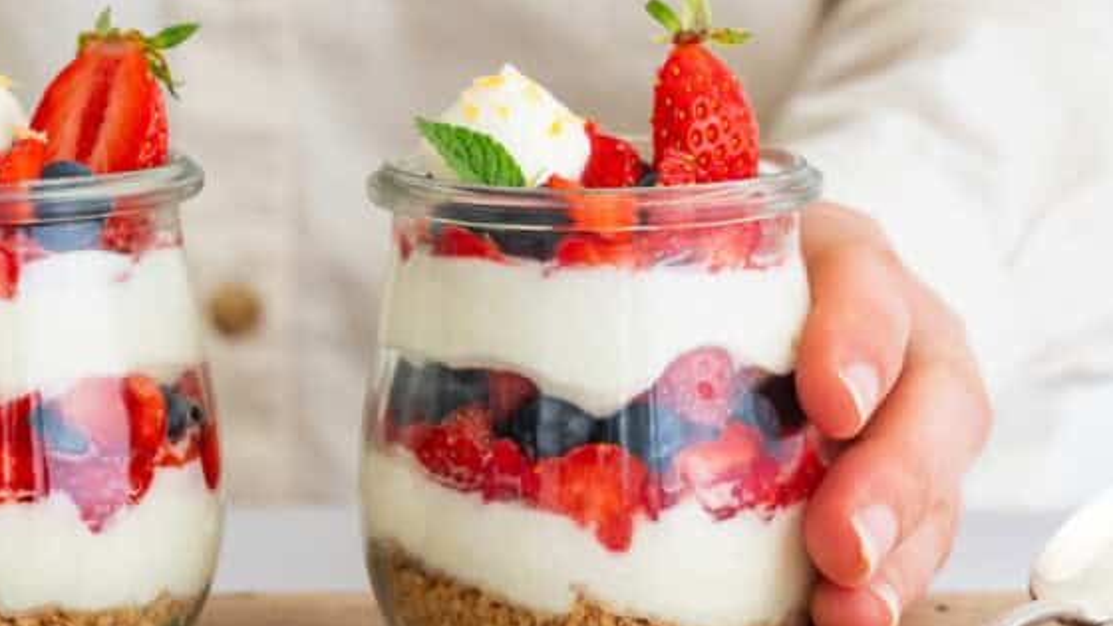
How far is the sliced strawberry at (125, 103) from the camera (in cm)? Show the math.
Opposite edges: (44, 169), (197, 25)
Real size ≈ 3.2 cm
Apparent size = √((197 − 44)² + (169 − 25)²) = 210 px
Focal length ≈ 4130 px
Distance from the camera = focal length × real size ÷ apparent size = 4130 × 3.2 ÷ 210 = 62.9 cm
